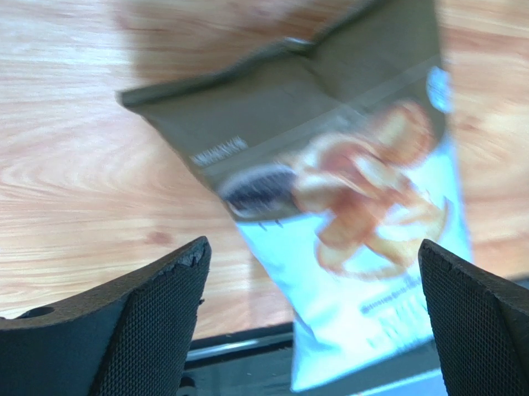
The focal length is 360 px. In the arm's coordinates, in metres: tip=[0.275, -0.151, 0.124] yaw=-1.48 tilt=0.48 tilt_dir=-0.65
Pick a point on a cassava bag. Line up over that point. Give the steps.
Cassava bag: pixel (286, 137)
Where the gripper would land: (278, 183)
Error right in the picture ≈ 0.005 m
Error up in the picture ≈ 0.026 m
Picture right, in the arm's axes = (cos(yaw), sin(yaw)) = (cos(-1.48), sin(-1.48)) = (0.091, -0.996)
Picture up, in the arm's axes = (-sin(yaw), cos(yaw)) = (0.996, 0.091)
Move = error right × picture right + error up × picture up = 0.005 × (0.091, -0.996) + 0.026 × (0.996, 0.091) = (0.026, -0.003) m
New position = tip + move = (0.275, -0.151) + (0.026, -0.003) = (0.301, -0.154) m
Length of the move = √(0.026² + (-0.003)²) = 0.026 m
Already lined up (within 0.02 m)? 0.026 ≥ 0.02, so no
